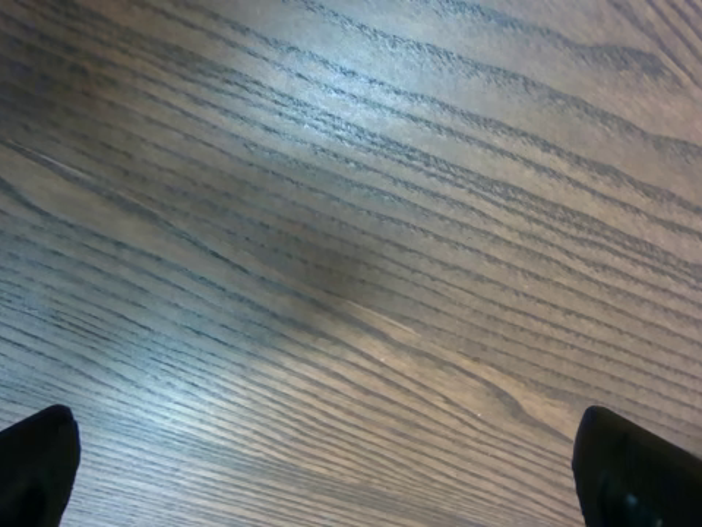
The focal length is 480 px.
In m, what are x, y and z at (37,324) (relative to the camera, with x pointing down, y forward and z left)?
(0.019, 0.140, 0.097)

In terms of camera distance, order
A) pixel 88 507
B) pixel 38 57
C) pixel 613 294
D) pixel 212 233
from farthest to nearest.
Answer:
pixel 613 294
pixel 88 507
pixel 212 233
pixel 38 57

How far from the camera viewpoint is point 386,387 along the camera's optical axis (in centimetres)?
18.5

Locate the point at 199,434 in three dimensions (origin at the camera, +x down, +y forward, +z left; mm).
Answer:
(63, 171, 56)

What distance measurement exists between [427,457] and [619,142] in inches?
5.63

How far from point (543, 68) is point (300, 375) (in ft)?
0.425

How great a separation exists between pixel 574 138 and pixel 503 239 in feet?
0.131

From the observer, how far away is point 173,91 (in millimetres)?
126

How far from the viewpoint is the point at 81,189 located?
0.128 meters

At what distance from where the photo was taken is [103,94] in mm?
121

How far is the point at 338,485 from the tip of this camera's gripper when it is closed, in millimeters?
120

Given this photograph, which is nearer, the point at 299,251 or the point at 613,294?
the point at 299,251

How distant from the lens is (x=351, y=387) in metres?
0.181

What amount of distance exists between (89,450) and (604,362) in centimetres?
20.9

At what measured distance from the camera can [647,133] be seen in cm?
17.0

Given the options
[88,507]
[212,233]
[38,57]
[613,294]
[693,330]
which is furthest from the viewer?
[693,330]

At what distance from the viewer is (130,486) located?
172 millimetres

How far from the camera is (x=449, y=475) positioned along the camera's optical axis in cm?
21.4

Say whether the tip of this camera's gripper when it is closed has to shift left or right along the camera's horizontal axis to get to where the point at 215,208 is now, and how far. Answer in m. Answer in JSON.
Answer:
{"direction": "left", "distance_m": 0.033}

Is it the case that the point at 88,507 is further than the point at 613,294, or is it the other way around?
the point at 613,294

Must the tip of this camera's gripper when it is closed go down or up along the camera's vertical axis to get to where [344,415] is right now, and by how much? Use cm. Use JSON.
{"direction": "down", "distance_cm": 2.5}

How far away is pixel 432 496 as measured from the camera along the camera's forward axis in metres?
0.217

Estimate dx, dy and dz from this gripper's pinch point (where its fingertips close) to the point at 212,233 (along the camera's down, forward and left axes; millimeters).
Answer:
(-43, 48, 35)

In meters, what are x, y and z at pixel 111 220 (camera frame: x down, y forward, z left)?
(-0.013, 0.134, 0.070)

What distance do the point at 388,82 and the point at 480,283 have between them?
7.9 cm

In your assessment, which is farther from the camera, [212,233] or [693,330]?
[693,330]

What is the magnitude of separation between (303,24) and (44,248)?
0.097m
